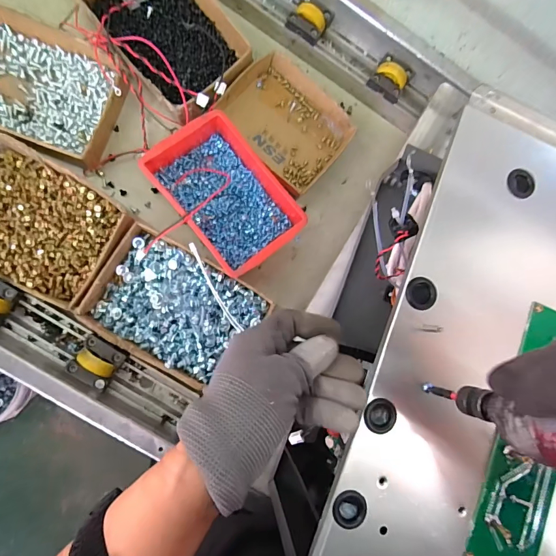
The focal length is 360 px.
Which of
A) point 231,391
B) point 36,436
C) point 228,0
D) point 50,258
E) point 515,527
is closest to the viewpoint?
point 231,391

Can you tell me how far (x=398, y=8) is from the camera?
527mm

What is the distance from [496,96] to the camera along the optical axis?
31.5 cm

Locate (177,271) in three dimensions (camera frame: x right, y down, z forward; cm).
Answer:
(-13.4, -0.8, 48.7)

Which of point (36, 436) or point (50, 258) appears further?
point (36, 436)

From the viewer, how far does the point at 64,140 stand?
48.3 cm

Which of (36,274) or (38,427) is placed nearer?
(36,274)

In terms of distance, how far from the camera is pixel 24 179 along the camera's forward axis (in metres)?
0.464

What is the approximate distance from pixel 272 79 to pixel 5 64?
0.363m

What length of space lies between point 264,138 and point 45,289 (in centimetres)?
36.3

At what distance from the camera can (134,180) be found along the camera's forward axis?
522 mm

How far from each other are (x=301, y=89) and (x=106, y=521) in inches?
22.12

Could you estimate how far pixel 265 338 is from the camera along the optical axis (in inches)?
9.93

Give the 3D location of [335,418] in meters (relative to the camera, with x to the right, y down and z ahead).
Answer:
(0.039, 0.095, 0.245)

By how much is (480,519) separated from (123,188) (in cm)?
54.3

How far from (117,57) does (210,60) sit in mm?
127

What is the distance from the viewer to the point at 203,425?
20.5cm

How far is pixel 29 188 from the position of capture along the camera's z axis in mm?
462

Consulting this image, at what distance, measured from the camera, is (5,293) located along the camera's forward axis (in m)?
0.435

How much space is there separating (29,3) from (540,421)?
2.464 ft

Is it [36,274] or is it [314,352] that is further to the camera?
[36,274]

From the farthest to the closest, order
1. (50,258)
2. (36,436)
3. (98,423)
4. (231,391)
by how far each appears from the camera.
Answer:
(36,436) > (50,258) > (98,423) > (231,391)

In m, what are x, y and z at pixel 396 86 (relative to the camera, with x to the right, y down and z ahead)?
(0.174, -0.281, 0.536)
